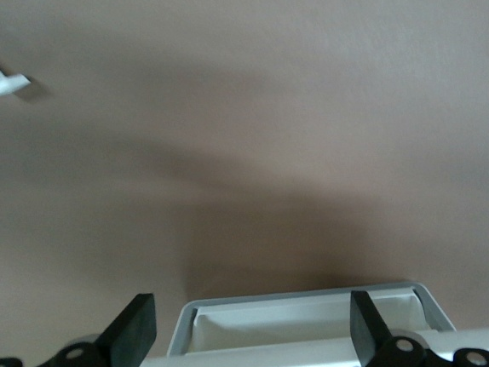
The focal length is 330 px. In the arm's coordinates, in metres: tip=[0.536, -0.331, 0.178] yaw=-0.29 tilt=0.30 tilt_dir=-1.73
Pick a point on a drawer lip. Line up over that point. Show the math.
Drawer lip: at (298, 318)
Spot straight below the gripper: (256, 167)
Offset right in the image ≈ 0.041 m
Offset up in the image ≈ -0.177 m
Image right, in the arm's axes = (cos(yaw), sin(yaw)) = (cos(-0.29), sin(-0.29)) = (0.958, -0.286)
Image up, in the arm's axes = (-sin(yaw), cos(yaw)) = (0.286, 0.958)
Move = offset right · image right + offset up · image up = 0.041 · (0.958, -0.286) + (-0.177) · (0.286, 0.958) = (-0.011, -0.181) m
Target = tip + move = (0.536, -0.331) + (-0.011, -0.181) = (0.525, -0.512) m
Length of the move = √((-0.011)² + (-0.181)²) = 0.181 m
Lined up before the move (within 0.02 m)? 0.181 ≥ 0.02, so no
